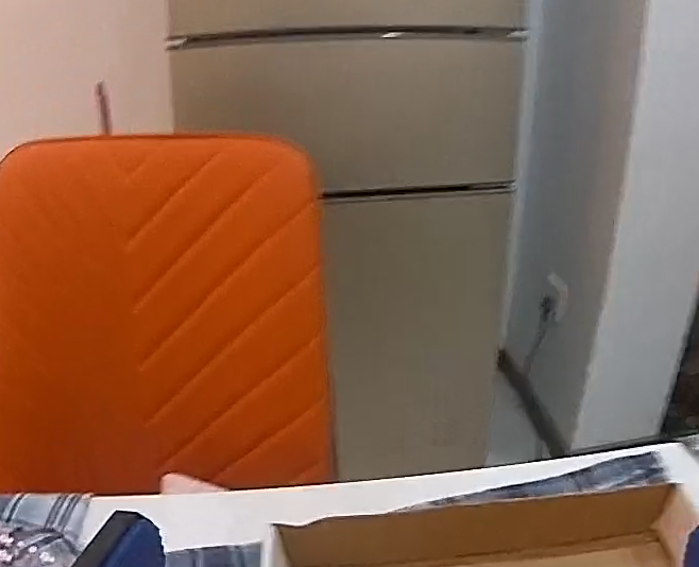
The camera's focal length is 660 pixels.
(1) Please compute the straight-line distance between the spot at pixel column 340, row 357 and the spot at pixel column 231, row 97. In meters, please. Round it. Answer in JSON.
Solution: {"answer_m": 0.47}
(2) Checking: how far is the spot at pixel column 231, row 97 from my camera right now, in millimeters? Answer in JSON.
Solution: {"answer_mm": 889}
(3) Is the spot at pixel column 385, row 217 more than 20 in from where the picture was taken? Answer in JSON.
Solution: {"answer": true}
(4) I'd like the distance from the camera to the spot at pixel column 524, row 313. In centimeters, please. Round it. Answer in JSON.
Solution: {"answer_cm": 161}
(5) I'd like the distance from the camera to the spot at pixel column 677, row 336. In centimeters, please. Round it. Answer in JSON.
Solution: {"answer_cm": 128}
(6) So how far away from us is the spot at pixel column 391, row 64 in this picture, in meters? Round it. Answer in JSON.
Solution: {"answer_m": 0.90}
